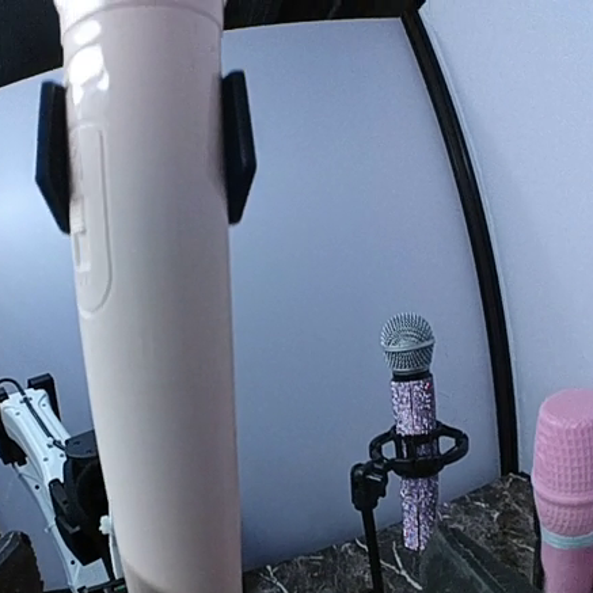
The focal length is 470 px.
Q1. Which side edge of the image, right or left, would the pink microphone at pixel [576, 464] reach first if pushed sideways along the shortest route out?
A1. right

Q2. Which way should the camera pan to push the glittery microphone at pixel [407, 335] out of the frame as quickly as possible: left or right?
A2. left

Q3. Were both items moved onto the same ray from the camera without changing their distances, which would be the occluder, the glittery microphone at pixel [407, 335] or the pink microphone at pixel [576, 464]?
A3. the pink microphone

